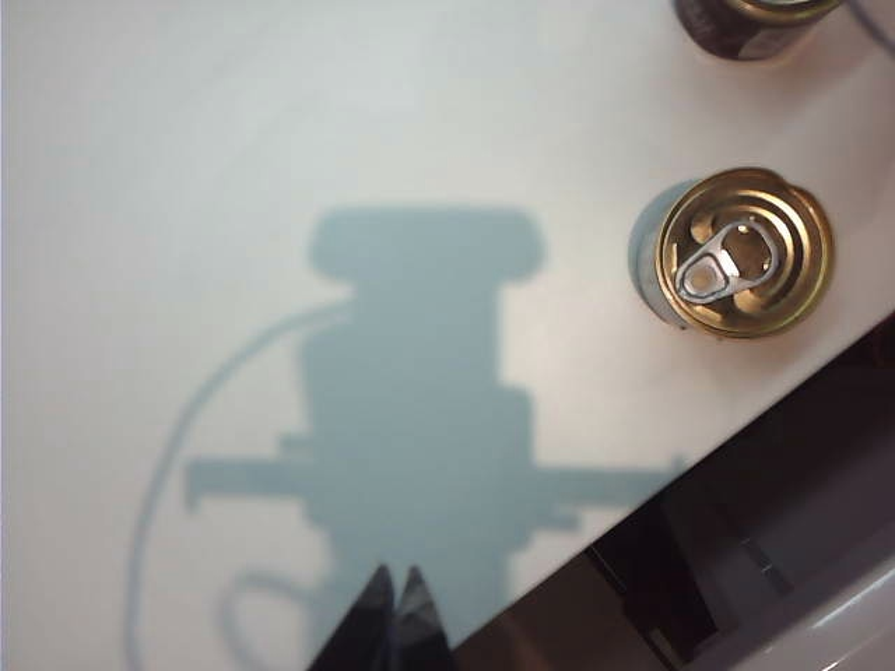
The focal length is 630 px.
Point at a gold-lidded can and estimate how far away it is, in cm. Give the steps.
Pixel: (734, 257)
Edges: (732, 169), (732, 337)
Apparent span = 337 − 169 = 168 px
Physical span ≈ 5.3 cm
Distance = focal length × physical span / apparent span = 630 × 5.3 / 168 = 19.9 cm
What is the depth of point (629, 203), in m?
0.239
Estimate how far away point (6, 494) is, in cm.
26.9
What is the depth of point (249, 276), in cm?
25.4
